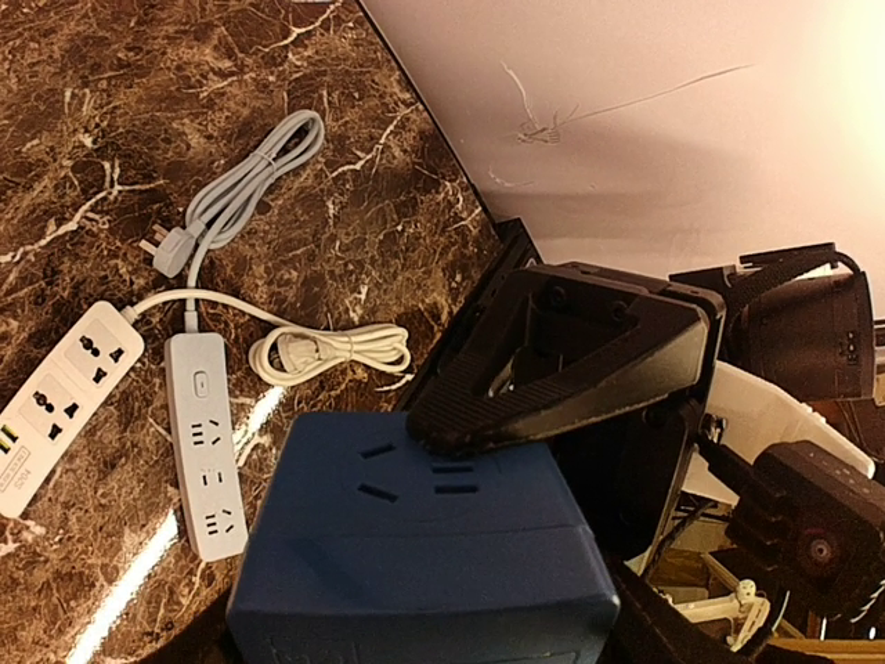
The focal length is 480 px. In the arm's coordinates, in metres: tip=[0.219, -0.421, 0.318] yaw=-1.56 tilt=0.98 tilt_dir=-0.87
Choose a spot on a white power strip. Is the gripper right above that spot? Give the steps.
White power strip: pixel (195, 356)
Spot straight below the gripper: (127, 450)
Gap right in the image ≈ 0.047 m
Gap up in the image ≈ 0.071 m
Image right, in the arm's axes = (cos(yaw), sin(yaw)) = (cos(-1.56), sin(-1.56)) = (0.011, -1.000)
Image up, in the arm's axes = (-sin(yaw), cos(yaw)) = (1.000, 0.011)
Move = gap right * image right + gap up * image up = 0.047 * (0.011, -1.000) + 0.071 * (1.000, 0.011) = (0.072, -0.046) m
Goal = tip + move = (0.219, -0.421) + (0.072, -0.046) = (0.291, -0.467) m
Length of the move = sqrt(0.072^2 + (-0.046)^2) = 0.085 m
Lined up (within 0.02 m)? 0.085 >= 0.02, so no
